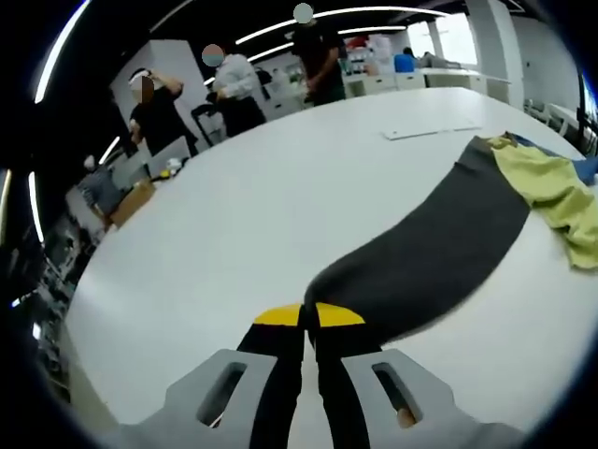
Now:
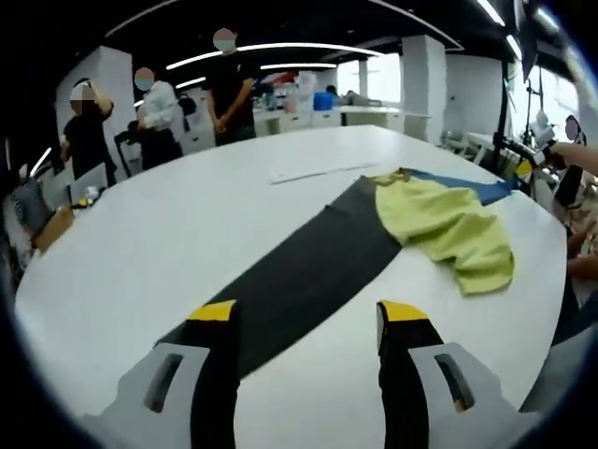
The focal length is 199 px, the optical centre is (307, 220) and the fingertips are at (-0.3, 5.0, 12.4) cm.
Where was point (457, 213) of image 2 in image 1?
[568, 185]
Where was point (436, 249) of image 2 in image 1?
[553, 216]
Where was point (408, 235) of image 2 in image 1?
[534, 199]
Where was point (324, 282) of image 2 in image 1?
[476, 239]
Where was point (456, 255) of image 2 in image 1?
[570, 225]
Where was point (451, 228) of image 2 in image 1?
[564, 199]
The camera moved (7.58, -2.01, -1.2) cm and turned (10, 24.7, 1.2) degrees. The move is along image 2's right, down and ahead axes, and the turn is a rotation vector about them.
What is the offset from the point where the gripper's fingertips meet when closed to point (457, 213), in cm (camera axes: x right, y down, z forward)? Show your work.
Same point in image 1: (568, 185)
Lens distortion: too large to triangulate
Depth: about 21.9 cm
Right of the camera: about 21.0 cm
Down from the camera: about -1.0 cm
Offset = (right, down, depth) - fingertips = (21.0, -1.0, 21.9) - (-0.3, 5.0, 12.4) = (21.3, -6.0, 9.5) cm
Would the fingertips close on that exact spot? no
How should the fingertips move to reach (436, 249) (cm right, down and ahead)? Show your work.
Same point in image 1: (553, 216)
Lens distortion: too large to triangulate
Depth: about 22.3 cm
Right of the camera: about 17.4 cm
Down from the camera: about 3.8 cm
Offset = (right, down, depth) - fingertips = (17.4, 3.8, 22.3) - (-0.3, 5.0, 12.4) = (17.7, -1.2, 9.9) cm
Would the fingertips close on that exact spot? no
